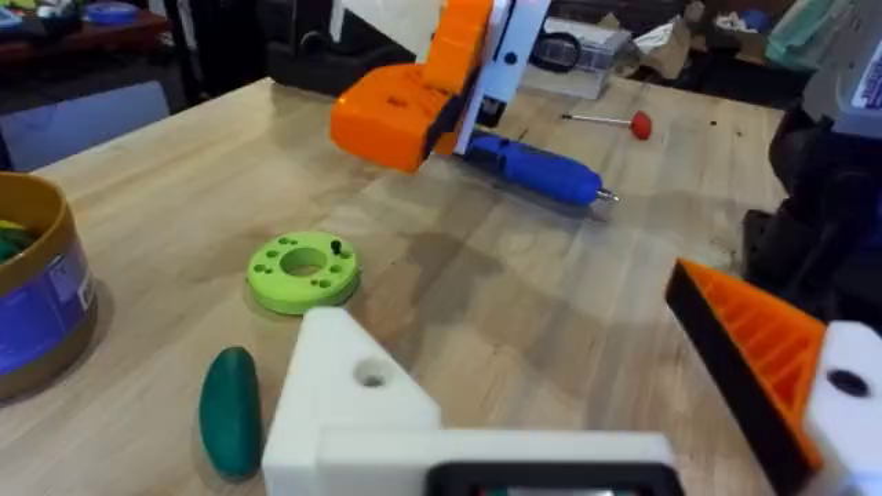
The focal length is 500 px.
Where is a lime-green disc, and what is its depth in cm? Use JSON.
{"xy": [305, 263], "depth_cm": 43.4}
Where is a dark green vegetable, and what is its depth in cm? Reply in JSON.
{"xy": [230, 429], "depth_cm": 28.2}
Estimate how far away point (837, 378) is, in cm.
14.2
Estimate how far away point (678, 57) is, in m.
1.506
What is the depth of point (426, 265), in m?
0.451
